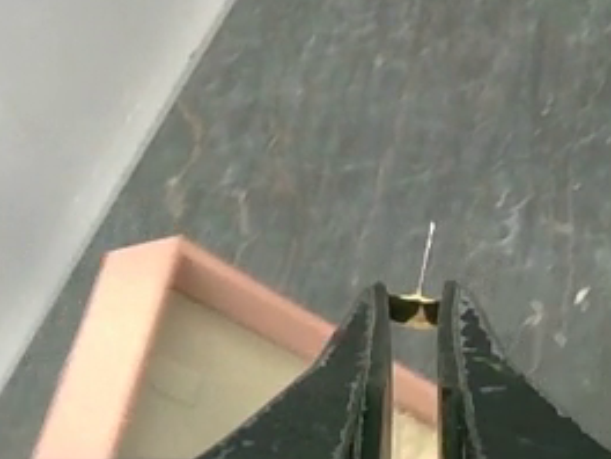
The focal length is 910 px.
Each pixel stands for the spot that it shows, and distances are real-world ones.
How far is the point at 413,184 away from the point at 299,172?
83mm

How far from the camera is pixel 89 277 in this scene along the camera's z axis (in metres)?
0.623

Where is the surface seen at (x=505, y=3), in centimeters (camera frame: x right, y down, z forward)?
(12.4, -14.0, 54.8)

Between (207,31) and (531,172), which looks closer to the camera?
(531,172)

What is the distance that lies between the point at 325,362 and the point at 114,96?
58.8 cm

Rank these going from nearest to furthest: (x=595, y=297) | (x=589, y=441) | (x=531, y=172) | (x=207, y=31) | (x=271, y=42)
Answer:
(x=589, y=441) → (x=595, y=297) → (x=531, y=172) → (x=271, y=42) → (x=207, y=31)

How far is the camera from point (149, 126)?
2.209 feet

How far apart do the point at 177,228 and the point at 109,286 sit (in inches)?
14.89

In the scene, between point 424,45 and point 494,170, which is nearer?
point 494,170

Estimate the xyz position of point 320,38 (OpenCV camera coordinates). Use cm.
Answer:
(1.1, -13.1, 62.3)

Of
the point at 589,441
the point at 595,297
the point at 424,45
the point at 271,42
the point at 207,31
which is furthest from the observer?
the point at 207,31

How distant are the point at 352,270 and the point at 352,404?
0.413 m

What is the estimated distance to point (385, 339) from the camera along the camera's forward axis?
11.7cm

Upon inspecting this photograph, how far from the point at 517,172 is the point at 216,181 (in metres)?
0.211

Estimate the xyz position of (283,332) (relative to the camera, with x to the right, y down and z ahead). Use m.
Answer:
(-0.005, 0.028, 0.251)

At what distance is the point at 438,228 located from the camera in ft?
1.609

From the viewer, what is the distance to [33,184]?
25.09 inches

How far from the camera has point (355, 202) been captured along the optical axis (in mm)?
532

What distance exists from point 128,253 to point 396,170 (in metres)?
0.318

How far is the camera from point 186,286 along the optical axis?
0.228m

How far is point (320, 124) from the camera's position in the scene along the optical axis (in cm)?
58.1

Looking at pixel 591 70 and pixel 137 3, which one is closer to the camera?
pixel 591 70

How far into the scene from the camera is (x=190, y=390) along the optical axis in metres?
0.231
